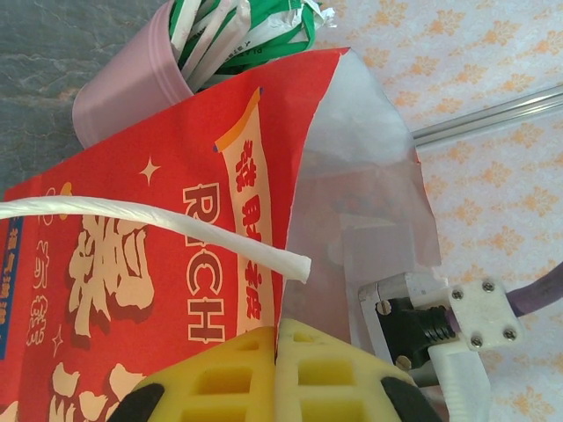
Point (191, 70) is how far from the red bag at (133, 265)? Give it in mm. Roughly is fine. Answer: Measured in 3D, the distance from the red bag at (133, 265) to point (191, 70) is 143 mm.
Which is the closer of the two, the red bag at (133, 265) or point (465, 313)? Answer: The red bag at (133, 265) and point (465, 313) differ in depth, and the closer of them is point (465, 313).
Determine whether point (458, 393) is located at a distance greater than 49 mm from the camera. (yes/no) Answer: Yes.
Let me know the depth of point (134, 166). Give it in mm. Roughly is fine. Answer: The scene depth at point (134, 166) is 161 mm.
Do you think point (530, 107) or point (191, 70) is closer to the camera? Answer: When point (530, 107) and point (191, 70) are compared by distance to the camera, the closer is point (191, 70).
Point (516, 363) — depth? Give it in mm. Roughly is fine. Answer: Relative to the camera, point (516, 363) sits at a depth of 597 mm.
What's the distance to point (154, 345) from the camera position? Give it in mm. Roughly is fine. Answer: The camera is separated from point (154, 345) by 133 mm.
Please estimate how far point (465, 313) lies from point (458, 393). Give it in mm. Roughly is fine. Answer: distance from point (465, 313) to point (458, 393) is roughly 26 mm
